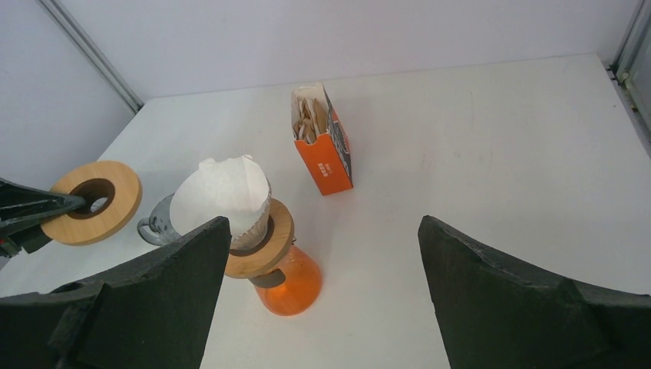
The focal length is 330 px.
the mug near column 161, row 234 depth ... 48.0 cm.
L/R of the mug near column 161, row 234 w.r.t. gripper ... Left.
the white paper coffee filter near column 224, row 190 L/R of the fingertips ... Left.
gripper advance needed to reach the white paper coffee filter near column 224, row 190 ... 12.4 cm.
